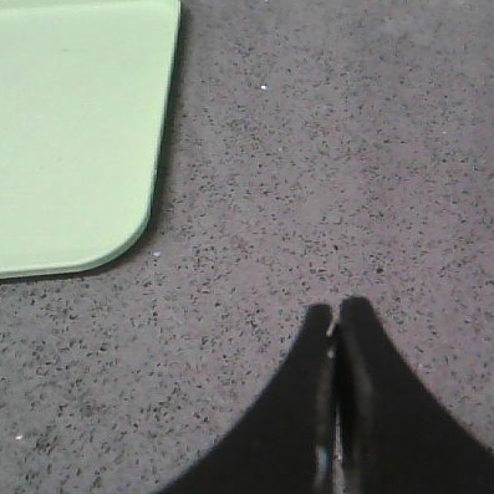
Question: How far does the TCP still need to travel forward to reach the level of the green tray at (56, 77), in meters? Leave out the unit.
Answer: 0.323

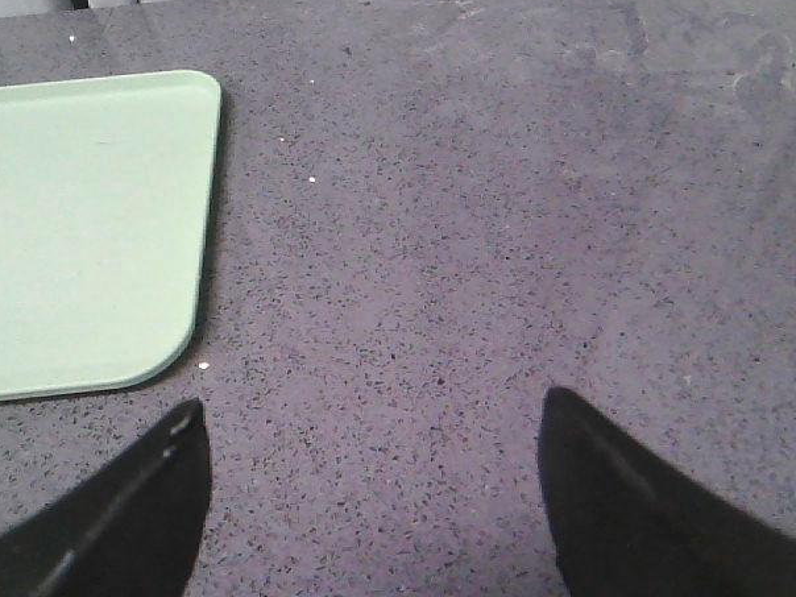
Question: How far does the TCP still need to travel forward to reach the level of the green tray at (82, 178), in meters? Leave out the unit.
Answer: 0.315

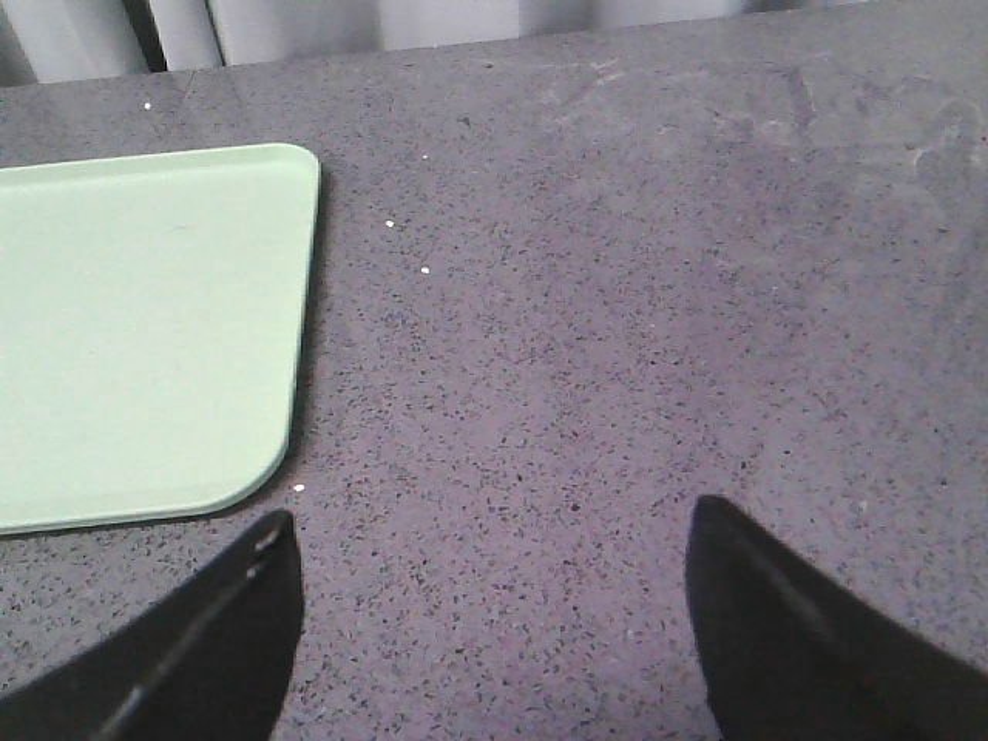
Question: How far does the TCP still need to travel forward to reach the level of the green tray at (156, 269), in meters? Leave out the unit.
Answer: 0.313

